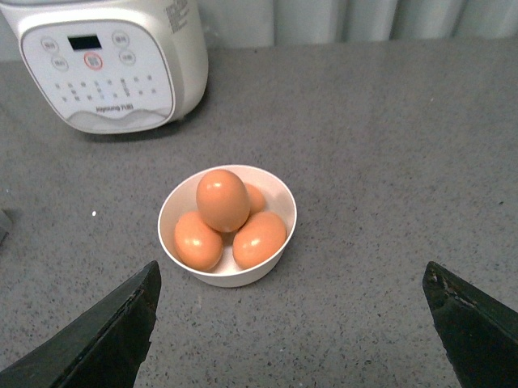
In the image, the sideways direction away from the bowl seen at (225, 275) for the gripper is right.
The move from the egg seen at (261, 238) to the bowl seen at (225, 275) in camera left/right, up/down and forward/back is 1.1 inches to the left, 1.0 inches down and 0.8 inches back.
